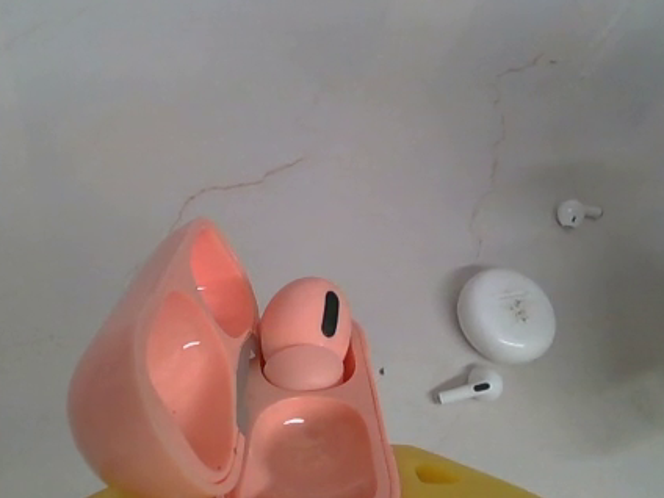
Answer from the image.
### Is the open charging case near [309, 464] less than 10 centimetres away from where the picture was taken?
yes

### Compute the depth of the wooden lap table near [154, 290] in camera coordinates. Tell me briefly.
The camera can't see the wooden lap table from here.

